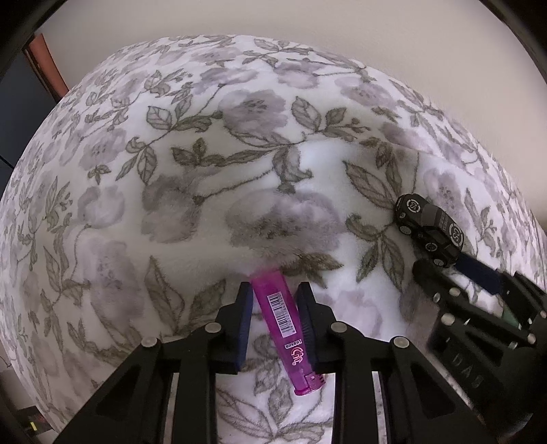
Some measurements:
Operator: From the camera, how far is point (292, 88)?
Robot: 0.181 m.
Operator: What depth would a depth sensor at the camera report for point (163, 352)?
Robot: 0.061 m.
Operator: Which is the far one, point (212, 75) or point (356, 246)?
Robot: Point (212, 75).
